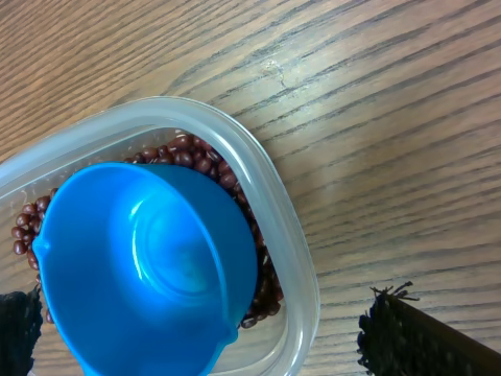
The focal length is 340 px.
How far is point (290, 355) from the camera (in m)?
0.109
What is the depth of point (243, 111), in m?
0.173
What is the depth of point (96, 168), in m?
0.120
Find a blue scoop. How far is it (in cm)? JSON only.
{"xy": [143, 244], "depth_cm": 16.8}
